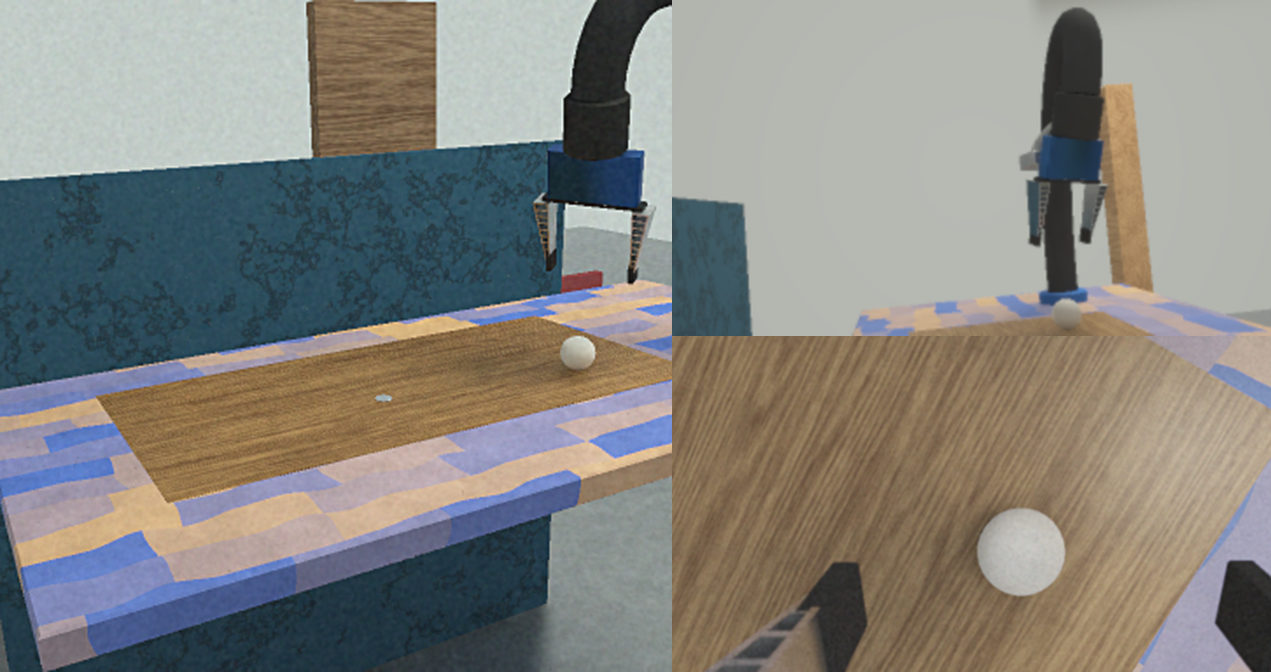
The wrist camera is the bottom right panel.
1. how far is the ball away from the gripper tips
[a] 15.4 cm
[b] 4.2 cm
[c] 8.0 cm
c
